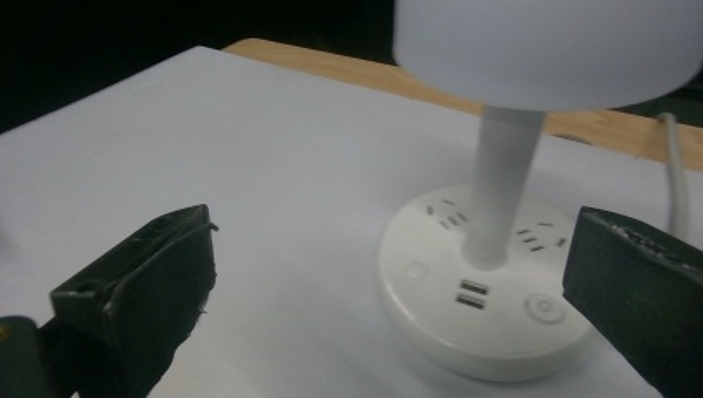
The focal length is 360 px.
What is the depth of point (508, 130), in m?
0.134
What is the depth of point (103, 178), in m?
0.342
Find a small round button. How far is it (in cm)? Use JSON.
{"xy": [546, 310], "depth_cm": 16.8}
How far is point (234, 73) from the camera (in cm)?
48.3
